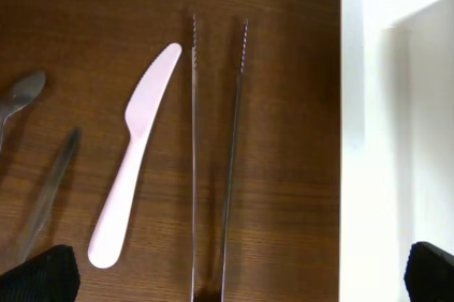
Operator: After giving the photo a quarter turn to the right, is the gripper below or above the white plastic knife located at (144,102)?
Robot: below
Operator: As the wrist camera sees it, which direction, left or right, brings the gripper toward contact with the long metal knife located at (40,214)?
Robot: left
Operator: If this photo were rotated 90 degrees counterclockwise, would the long metal knife located at (40,214) be below or above the white plastic knife located at (144,102)?
Robot: below
